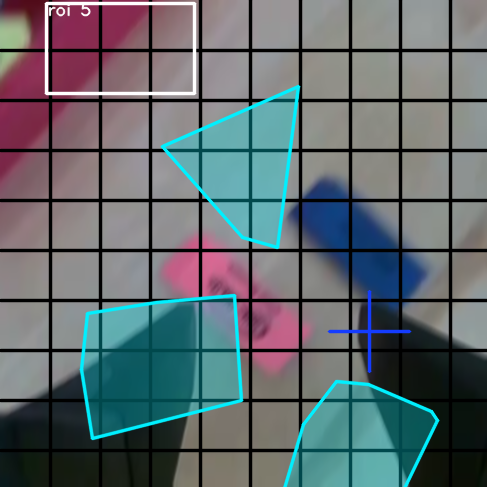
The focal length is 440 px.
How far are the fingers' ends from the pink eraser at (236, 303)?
Roughly 3.4 cm
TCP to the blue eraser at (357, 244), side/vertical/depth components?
3.0 cm right, 0.5 cm up and 4.4 cm forward
